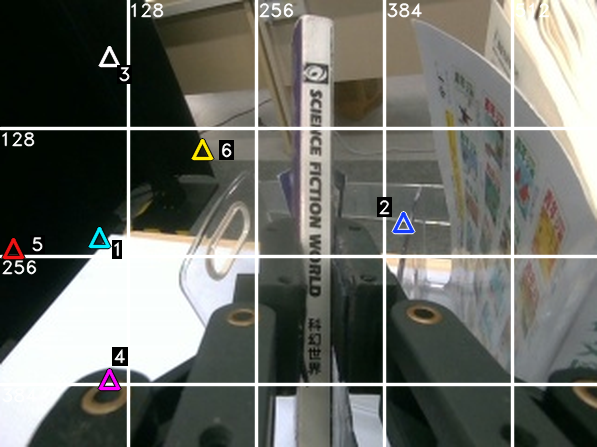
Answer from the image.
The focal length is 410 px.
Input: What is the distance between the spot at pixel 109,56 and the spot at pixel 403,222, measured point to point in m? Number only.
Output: 1.34
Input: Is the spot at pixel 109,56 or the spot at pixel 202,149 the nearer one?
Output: spot at pixel 109,56
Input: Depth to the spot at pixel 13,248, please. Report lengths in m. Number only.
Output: 1.25
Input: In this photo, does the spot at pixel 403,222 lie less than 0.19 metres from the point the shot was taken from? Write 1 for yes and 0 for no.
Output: 0
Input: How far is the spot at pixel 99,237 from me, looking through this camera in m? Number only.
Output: 1.59
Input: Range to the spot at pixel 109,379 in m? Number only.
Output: 0.06
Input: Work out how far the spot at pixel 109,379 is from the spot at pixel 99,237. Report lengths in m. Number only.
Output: 1.72
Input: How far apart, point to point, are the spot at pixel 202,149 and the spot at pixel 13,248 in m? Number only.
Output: 0.73
